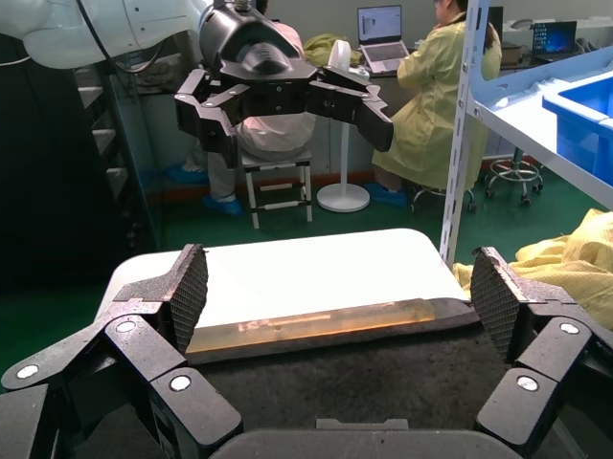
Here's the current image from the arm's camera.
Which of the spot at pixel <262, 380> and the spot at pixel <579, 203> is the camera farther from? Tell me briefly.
The spot at pixel <579, 203> is the farther one.
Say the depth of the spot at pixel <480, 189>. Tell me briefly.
Estimated at 8.9ft.
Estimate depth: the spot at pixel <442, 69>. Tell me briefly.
Estimated at 6.0ft.
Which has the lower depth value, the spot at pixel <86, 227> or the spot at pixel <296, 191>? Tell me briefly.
The spot at pixel <86, 227> is closer to the camera.
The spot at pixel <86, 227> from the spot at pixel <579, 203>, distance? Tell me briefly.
I get 9.0ft.
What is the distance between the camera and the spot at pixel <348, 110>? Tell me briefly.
1.0ft or so.
